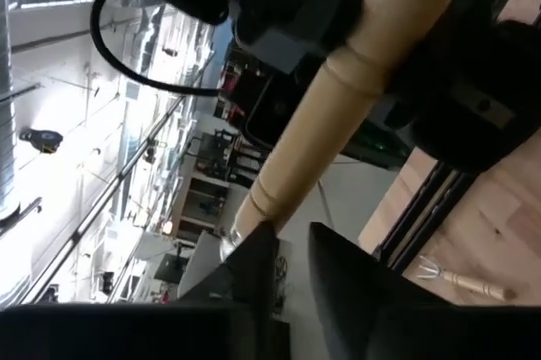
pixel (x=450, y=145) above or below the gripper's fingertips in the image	above
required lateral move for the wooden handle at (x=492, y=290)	right
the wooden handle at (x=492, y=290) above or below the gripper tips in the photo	below
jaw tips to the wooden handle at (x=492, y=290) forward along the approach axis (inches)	9.5
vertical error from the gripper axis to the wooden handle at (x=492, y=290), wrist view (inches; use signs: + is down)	8.4
